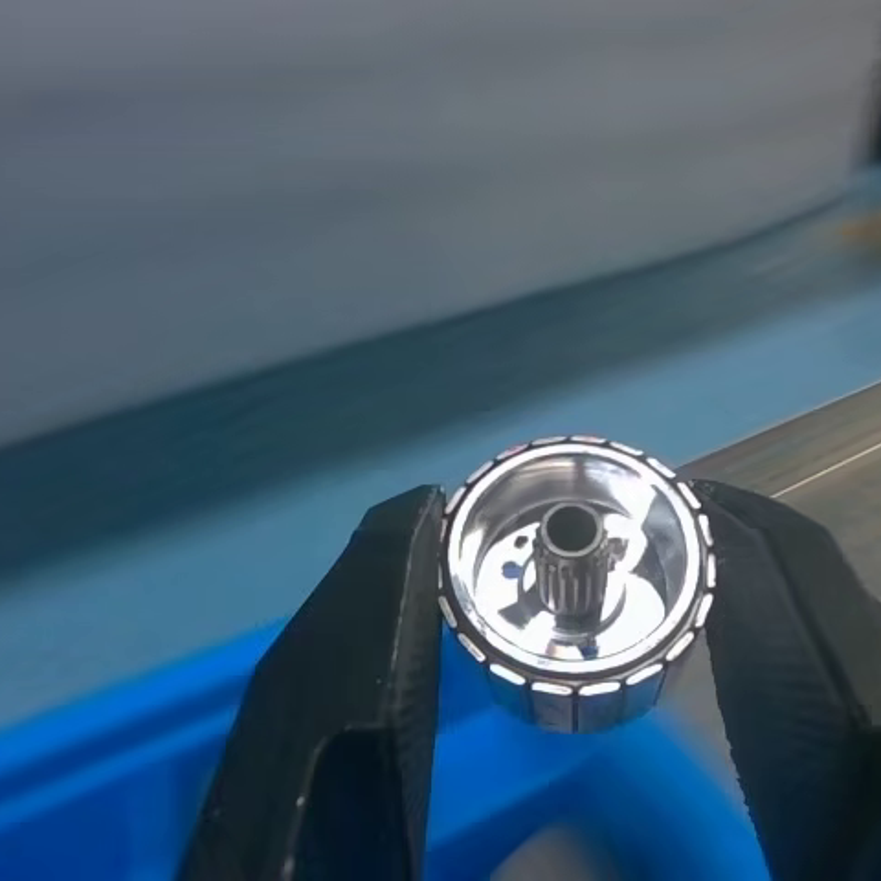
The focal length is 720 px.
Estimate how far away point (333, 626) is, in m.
0.070
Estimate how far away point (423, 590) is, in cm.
8.2
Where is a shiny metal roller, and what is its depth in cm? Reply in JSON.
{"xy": [577, 555], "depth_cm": 8.5}
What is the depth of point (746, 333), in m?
0.496
